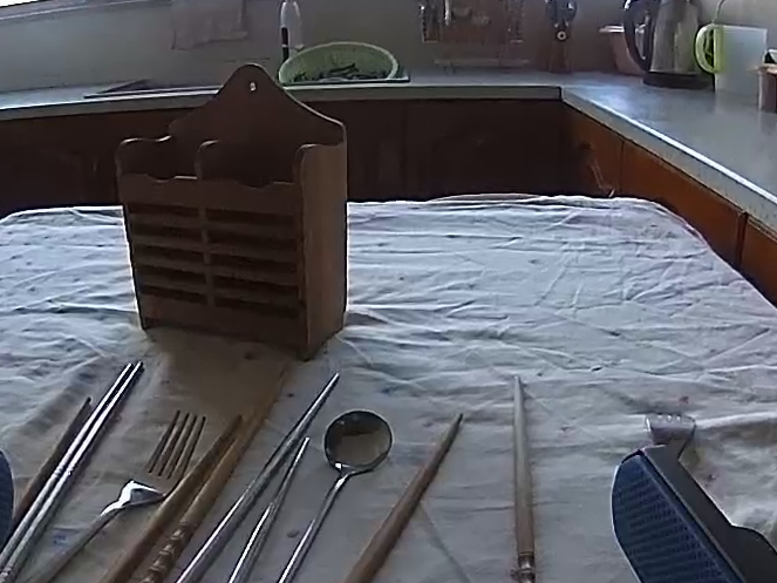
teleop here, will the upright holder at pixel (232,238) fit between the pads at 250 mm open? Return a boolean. true
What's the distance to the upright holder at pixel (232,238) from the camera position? about 474 mm
